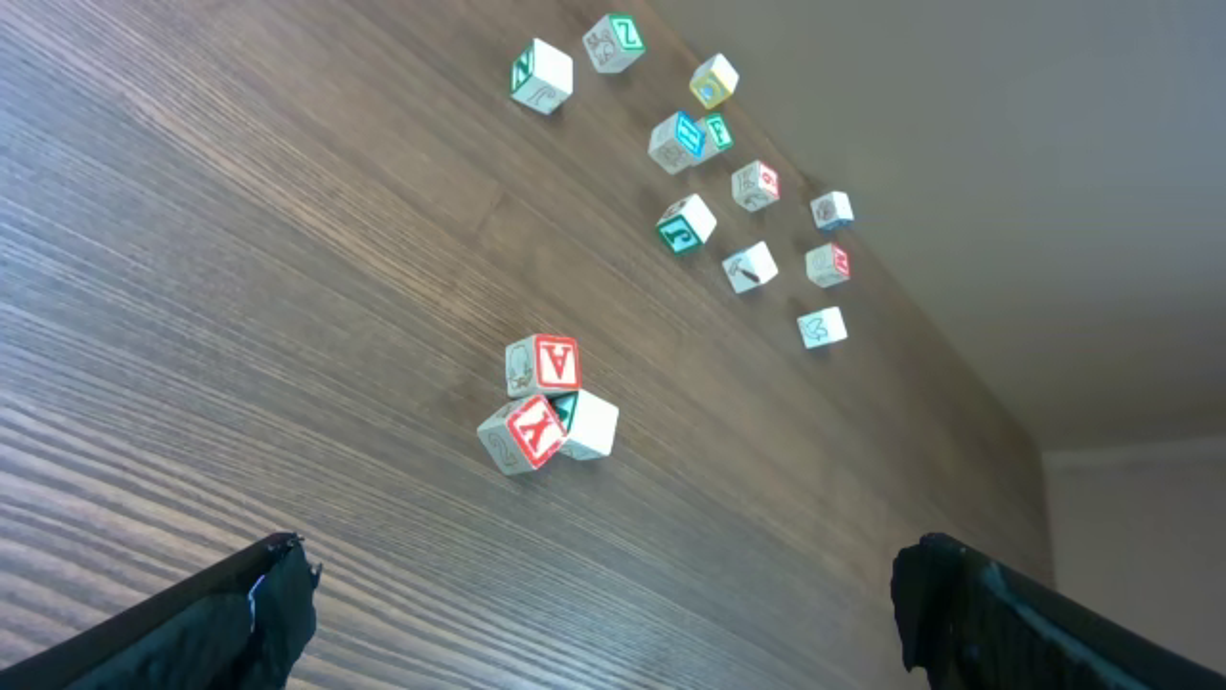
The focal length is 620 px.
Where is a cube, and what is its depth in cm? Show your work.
Location: (543, 69)
Edge pixels: (516, 63), (569, 93)
Span in pixels = √((569 - 516)² + (93 - 63)²) = 61 px
Physical span ≈ 4.0 cm
Depth = focal length · physical span / span in pixels = 620 · 4.0 / 61 = 40.7 cm
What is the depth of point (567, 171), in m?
0.425
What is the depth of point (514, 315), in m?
0.365
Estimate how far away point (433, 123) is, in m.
0.362
